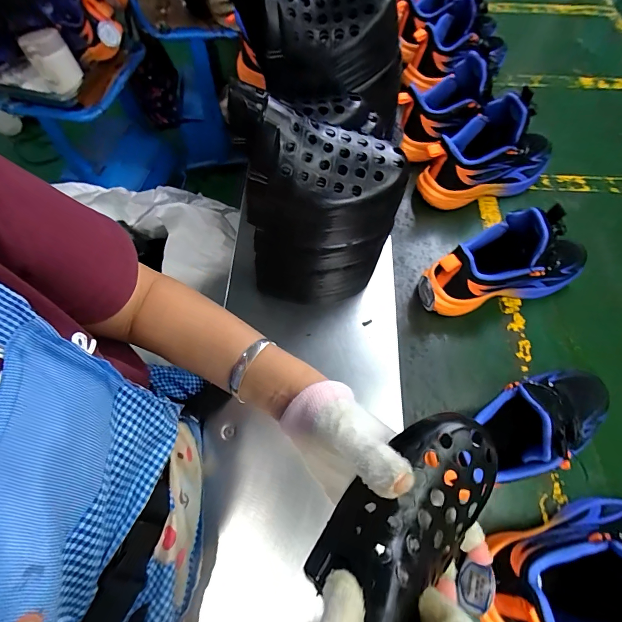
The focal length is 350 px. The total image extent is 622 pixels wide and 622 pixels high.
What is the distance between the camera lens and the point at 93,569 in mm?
234

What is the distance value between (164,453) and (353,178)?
0.960ft

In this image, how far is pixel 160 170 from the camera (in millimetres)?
1375

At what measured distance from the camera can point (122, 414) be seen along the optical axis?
0.251 meters

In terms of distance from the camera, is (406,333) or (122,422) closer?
(122,422)

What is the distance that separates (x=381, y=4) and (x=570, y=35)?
0.824 meters

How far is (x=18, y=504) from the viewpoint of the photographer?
17.8 cm

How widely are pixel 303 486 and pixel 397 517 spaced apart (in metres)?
0.407

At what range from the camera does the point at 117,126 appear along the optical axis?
129.1 cm

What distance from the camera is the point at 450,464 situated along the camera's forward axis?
21.0cm

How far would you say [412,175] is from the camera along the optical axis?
606 mm

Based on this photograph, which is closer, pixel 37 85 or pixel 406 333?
pixel 406 333

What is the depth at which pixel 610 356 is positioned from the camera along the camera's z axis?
496 millimetres

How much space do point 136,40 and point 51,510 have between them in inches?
54.83

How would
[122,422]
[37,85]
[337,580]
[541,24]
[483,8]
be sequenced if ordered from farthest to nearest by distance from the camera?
[37,85]
[541,24]
[483,8]
[122,422]
[337,580]

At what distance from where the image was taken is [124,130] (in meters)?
1.306

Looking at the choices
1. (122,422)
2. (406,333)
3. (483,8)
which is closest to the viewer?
(122,422)

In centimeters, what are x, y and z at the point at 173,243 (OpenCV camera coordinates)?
(-28.0, -13.8, 71.9)

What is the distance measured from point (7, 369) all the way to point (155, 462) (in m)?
0.148

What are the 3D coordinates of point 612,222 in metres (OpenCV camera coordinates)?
(0.518, -0.152, 0.605)

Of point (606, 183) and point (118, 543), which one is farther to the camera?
point (606, 183)

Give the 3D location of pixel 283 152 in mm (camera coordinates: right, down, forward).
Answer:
(-25, -140, 311)

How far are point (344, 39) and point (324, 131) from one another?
0.166 metres
